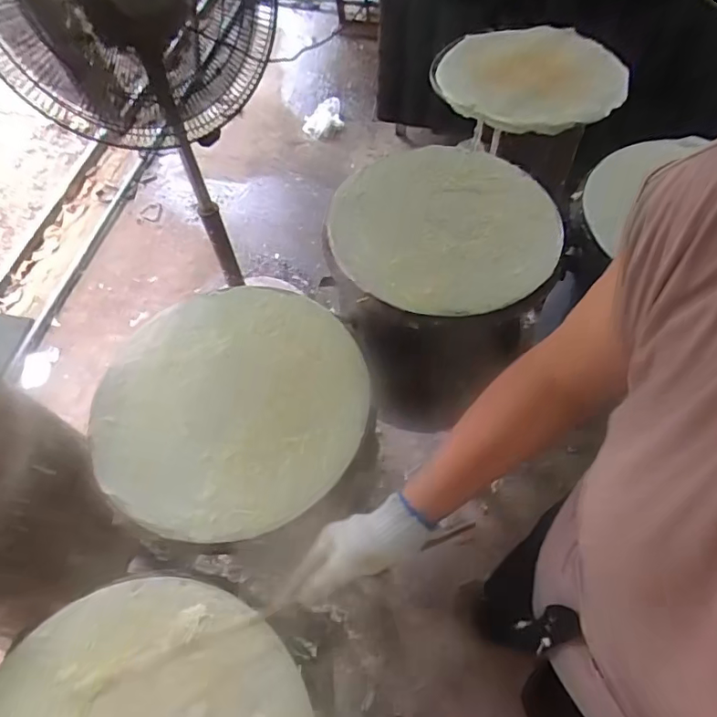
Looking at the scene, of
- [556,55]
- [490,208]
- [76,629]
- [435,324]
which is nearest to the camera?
[76,629]

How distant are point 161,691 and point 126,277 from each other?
5.640ft

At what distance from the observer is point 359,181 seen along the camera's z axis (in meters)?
0.945

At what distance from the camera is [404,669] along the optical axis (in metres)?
1.249

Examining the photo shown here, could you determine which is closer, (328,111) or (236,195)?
(236,195)

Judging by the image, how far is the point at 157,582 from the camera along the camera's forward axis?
2.019 feet

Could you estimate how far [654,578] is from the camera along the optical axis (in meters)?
0.296

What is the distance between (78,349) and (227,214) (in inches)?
30.92

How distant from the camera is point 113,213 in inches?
84.77

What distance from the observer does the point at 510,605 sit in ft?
2.872

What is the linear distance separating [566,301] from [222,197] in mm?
1613

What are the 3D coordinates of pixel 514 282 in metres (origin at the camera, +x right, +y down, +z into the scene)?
(0.248, -0.121, 0.814)

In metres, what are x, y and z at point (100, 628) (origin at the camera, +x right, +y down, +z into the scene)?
(-0.296, 0.310, 0.586)

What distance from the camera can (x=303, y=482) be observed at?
67.1cm

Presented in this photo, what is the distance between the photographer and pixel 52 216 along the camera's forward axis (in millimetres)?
2293

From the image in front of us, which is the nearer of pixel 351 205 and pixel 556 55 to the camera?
pixel 351 205

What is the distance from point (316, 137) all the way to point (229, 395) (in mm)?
1940

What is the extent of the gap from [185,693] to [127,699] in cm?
6.3

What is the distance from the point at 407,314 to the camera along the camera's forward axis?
0.791 metres

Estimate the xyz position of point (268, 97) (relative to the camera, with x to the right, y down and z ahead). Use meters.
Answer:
(-0.460, -1.337, 2.613)

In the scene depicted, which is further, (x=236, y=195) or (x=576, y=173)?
(x=236, y=195)

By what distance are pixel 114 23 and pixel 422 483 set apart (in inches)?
34.86

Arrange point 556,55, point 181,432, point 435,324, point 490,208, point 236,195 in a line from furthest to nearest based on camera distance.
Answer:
1. point 236,195
2. point 556,55
3. point 490,208
4. point 435,324
5. point 181,432
